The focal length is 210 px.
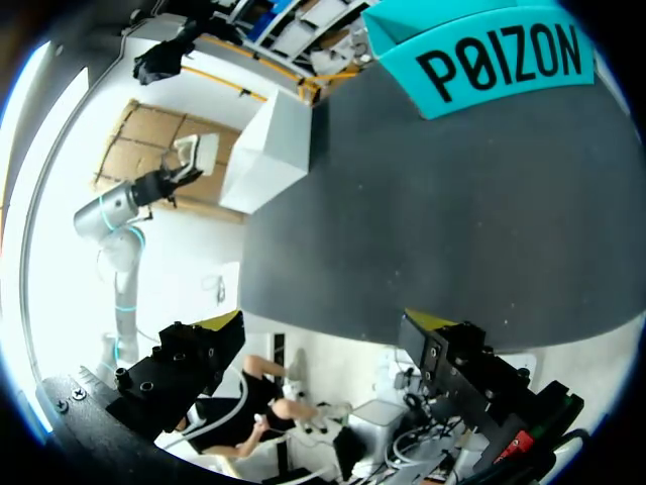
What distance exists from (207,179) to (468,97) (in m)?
1.575

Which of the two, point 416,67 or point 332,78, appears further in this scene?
point 332,78

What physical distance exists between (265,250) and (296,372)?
1.332 meters

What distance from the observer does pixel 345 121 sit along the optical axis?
48.1 cm

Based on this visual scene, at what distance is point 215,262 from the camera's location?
1.453 m

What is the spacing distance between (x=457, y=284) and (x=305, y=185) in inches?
17.20

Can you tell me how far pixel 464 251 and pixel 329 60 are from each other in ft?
8.467

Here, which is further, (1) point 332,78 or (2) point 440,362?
(1) point 332,78

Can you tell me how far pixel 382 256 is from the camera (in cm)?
33.4

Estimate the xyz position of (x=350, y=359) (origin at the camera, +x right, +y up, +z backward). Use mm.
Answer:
(169, -756, -1196)

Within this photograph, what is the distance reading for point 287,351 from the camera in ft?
5.596

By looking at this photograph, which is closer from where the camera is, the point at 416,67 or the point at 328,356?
the point at 416,67

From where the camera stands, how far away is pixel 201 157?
40.7 cm

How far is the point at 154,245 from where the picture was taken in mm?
1160

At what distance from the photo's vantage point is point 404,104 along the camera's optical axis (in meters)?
0.348

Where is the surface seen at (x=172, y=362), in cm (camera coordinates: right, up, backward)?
(-5.8, -4.7, -5.6)

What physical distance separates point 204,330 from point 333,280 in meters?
0.340

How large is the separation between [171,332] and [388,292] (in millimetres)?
297

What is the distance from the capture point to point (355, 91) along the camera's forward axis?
1.562 feet

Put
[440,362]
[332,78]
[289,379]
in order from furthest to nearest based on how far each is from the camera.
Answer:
1. [332,78]
2. [289,379]
3. [440,362]

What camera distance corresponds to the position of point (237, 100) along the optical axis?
1.610 meters

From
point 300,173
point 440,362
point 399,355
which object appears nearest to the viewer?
point 440,362

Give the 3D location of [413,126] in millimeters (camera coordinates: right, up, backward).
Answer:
(162, 205, -327)
